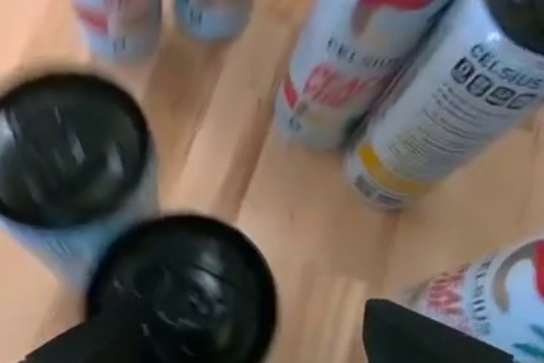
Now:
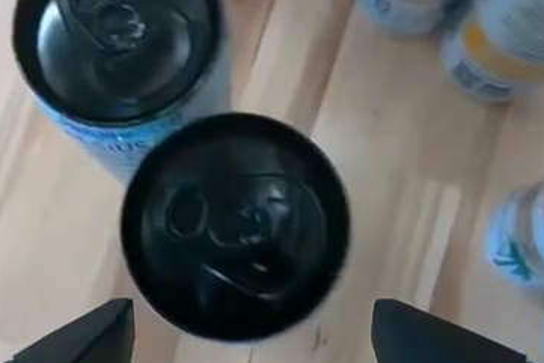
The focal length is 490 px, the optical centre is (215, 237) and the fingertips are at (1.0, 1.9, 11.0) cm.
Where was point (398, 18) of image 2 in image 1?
[308, 136]
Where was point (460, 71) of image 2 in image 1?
[360, 182]
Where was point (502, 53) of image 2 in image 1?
[390, 172]
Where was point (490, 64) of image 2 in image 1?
[382, 179]
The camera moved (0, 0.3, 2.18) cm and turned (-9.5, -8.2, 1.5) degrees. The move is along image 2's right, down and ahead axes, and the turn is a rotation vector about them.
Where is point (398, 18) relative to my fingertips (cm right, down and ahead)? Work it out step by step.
Match in image 1: (308, 136)
Lens distortion: small, but the parallax is too slight for a reliable depth
Estimated depth ≈ 26.4 cm
Right of the camera = (x - centre x) × depth / focal length = (398 - 215) × 26.4 / 490 = 9.9 cm
Down from the camera = (y - centre y) × depth / focal length = (18 - 237) × 26.4 / 490 = -11.8 cm
From the fingertips = (right, down, depth) - fingertips = (9.9, -11.8, 26.4) - (1.0, 1.9, 11.0) = (8.9, -13.7, 15.4) cm
Between the fingers? no
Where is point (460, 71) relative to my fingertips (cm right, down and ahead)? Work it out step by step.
Match in image 1: (360, 182)
Lens distortion: small, but the parallax is too slight for a reliable depth
Estimated depth ≈ 26.4 cm
Right of the camera ≈ 13.3 cm
Down from the camera ≈ -9.1 cm
From the fingertips = (right, down, depth) - fingertips = (13.3, -9.1, 26.4) - (1.0, 1.9, 11.0) = (12.3, -11.0, 15.4) cm
Between the fingers? no
